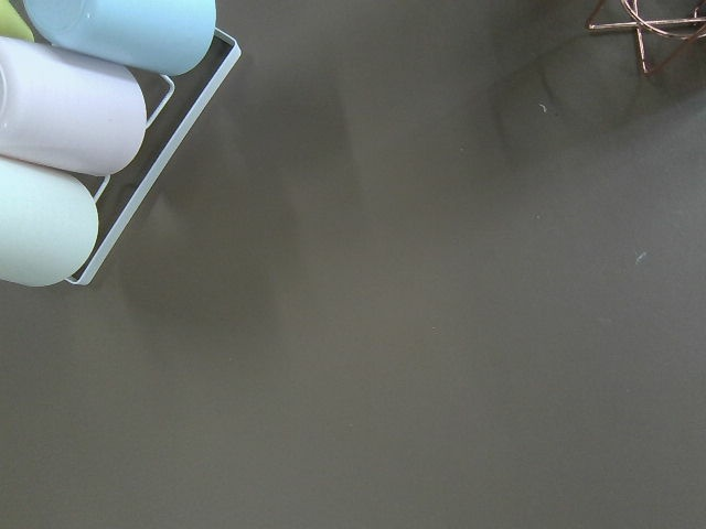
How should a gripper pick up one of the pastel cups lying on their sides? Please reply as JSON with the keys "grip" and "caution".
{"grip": "close gently around the sides of the cup's body", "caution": "lift it slowly so it doesn't knock the neighbouring cups"}

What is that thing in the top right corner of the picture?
It is part of a copper-coloured wire object made of thin, bent metal rods.

What's the range from the camera to the cup rack at (161,165)?
40.6 cm

From where this photo was taken, how far away is point (435,266)?
39.4 cm

Tell me the distance between point (352,324) and the cup rack at (161,165).
19.6 cm

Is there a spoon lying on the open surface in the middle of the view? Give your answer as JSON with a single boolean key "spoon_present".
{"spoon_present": false}

